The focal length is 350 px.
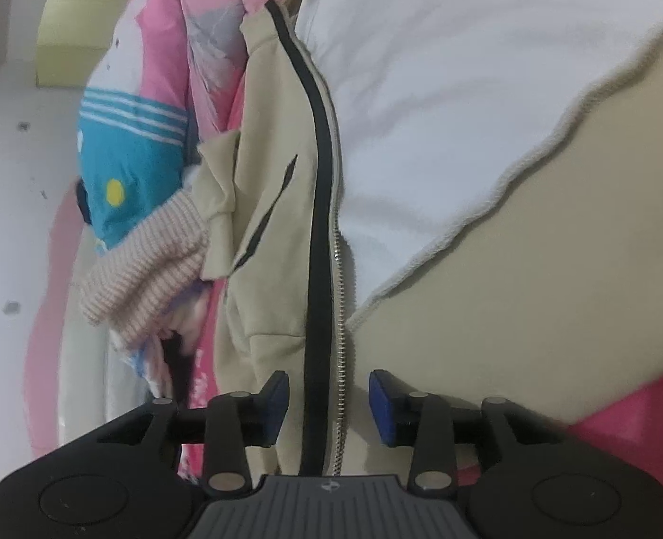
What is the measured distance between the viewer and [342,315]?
168 millimetres

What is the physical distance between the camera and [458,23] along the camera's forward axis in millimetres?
141

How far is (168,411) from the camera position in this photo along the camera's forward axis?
0.248ft

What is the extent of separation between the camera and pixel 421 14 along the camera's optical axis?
16.7cm

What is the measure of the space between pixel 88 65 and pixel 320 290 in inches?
95.16

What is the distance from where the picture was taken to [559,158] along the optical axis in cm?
10.0

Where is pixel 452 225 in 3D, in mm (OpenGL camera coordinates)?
(49, 18, -137)

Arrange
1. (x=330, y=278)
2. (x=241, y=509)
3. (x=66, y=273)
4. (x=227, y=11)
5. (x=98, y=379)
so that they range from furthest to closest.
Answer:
(x=66, y=273)
(x=98, y=379)
(x=227, y=11)
(x=330, y=278)
(x=241, y=509)

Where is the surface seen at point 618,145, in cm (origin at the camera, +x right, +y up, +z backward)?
(9.1, 4.2, -8.0)

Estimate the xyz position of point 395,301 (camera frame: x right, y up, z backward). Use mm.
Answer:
(29, -15, -159)

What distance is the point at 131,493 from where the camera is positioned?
4.7cm

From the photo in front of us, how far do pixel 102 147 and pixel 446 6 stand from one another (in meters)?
0.74

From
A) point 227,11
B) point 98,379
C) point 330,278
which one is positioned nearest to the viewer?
point 330,278

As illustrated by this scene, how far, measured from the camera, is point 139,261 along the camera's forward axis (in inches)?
20.20

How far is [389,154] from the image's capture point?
0.596ft

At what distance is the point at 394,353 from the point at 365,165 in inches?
4.33

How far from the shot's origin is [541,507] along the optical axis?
0.04 metres

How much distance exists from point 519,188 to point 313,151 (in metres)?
0.18

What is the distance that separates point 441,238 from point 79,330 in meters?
1.33

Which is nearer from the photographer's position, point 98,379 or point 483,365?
point 483,365

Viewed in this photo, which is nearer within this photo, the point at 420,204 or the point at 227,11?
the point at 420,204

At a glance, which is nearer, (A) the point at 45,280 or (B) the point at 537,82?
(B) the point at 537,82

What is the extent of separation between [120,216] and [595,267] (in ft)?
2.63
